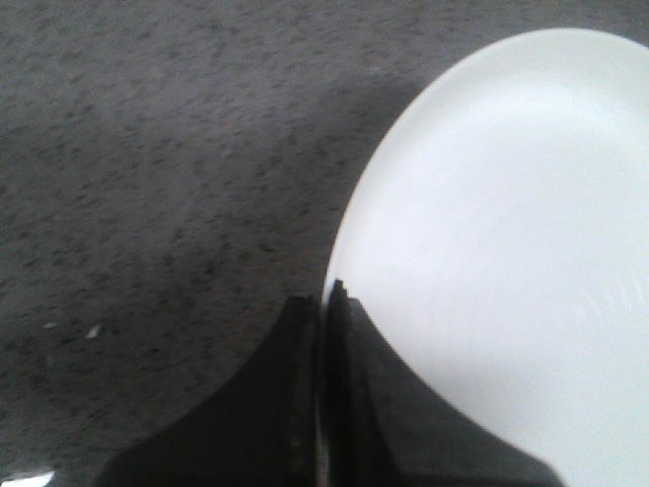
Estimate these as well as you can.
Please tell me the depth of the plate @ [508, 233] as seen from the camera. 170 millimeters.
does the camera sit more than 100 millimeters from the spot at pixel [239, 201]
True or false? true
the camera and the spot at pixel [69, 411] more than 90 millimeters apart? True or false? true
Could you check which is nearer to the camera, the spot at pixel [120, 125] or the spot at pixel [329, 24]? The spot at pixel [120, 125] is the nearer one.
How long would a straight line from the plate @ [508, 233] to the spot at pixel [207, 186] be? ~113 millimeters
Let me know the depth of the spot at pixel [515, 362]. Close to 168 millimeters.
